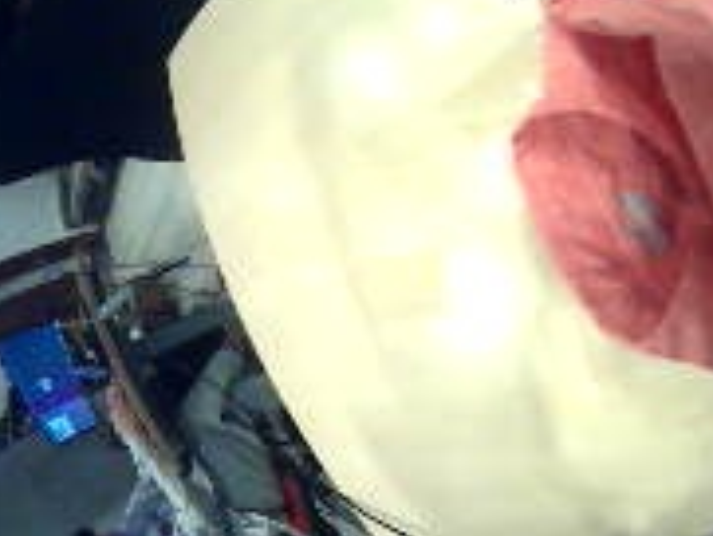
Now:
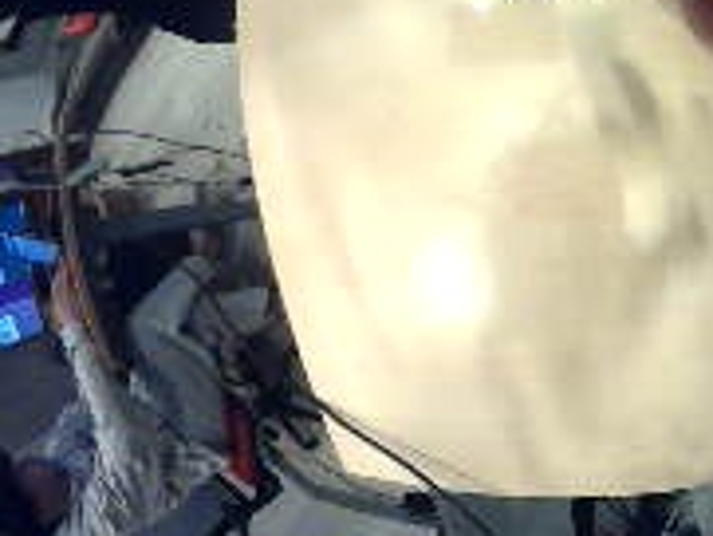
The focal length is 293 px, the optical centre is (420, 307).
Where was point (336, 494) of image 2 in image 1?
hidden
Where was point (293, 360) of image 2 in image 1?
hidden
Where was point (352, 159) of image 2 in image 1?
[329, 375]
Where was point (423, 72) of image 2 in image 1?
[358, 320]
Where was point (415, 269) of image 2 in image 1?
[389, 444]
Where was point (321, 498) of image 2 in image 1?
out of view
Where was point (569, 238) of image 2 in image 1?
[484, 432]
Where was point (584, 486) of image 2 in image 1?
out of view
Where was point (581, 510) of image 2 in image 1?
out of view
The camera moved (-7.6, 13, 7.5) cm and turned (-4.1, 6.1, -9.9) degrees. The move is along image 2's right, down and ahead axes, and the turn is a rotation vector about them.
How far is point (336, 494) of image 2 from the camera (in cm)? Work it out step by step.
Match in image 1: hidden, so can't triangulate
Depth by eye ≈ 165.7 cm
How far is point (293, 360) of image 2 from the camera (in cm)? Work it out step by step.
Match in image 1: hidden, so can't triangulate
Depth by eye ≈ 135.0 cm
